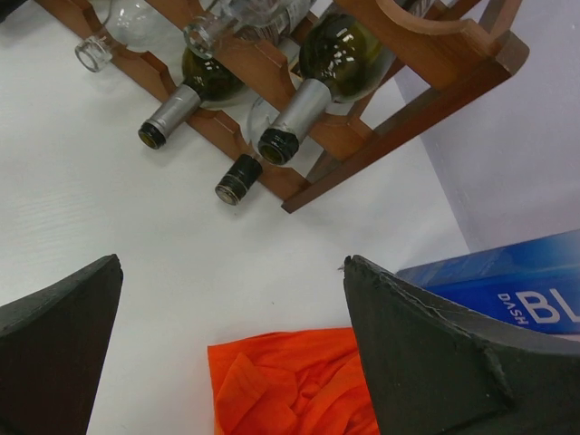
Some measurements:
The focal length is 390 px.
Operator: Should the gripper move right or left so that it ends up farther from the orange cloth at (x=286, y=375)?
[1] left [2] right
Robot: 1
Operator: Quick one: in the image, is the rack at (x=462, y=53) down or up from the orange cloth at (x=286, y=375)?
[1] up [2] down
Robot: 1
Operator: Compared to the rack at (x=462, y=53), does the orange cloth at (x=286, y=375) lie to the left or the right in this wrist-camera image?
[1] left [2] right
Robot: 1
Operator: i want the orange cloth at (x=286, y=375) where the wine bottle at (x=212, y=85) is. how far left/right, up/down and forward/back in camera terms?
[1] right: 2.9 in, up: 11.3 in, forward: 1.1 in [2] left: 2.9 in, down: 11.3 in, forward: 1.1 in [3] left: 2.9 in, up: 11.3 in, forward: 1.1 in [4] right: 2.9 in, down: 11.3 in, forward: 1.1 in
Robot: 3
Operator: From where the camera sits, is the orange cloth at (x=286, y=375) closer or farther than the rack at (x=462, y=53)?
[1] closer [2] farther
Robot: 2
